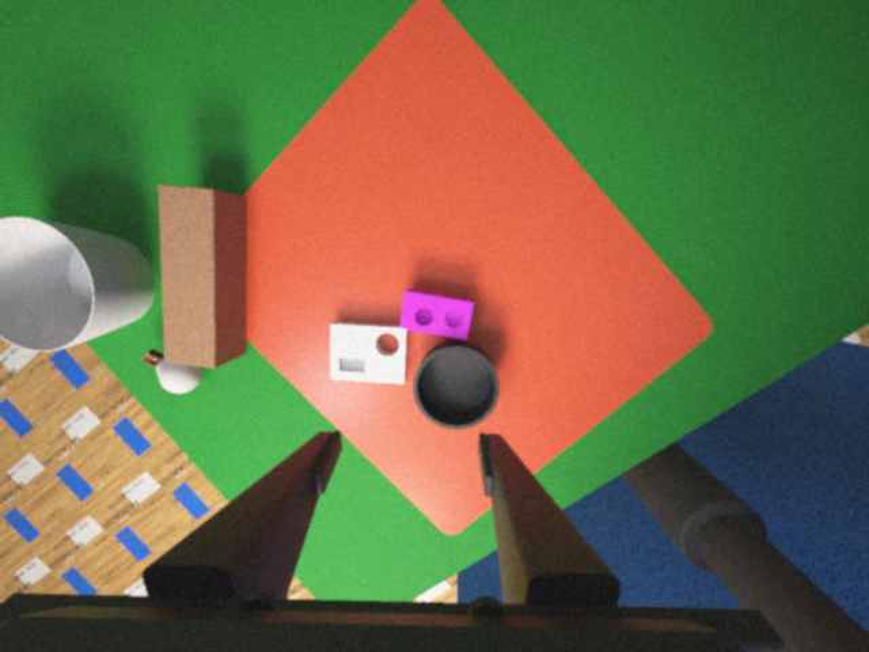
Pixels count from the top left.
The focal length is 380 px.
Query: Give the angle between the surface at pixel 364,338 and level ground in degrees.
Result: about 0 degrees
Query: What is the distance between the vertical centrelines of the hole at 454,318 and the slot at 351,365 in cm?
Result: about 11.9 centimetres
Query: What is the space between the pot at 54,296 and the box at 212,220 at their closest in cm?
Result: about 4.3 centimetres
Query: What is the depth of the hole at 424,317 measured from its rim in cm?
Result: about 1.0 centimetres
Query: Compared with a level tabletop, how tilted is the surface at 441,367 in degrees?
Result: about 0 degrees
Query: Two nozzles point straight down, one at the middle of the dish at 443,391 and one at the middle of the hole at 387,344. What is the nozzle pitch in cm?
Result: about 8.1 centimetres
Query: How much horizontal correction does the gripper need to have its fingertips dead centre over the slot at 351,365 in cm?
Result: about 10.8 centimetres
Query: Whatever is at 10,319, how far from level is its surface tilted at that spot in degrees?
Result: about 84 degrees
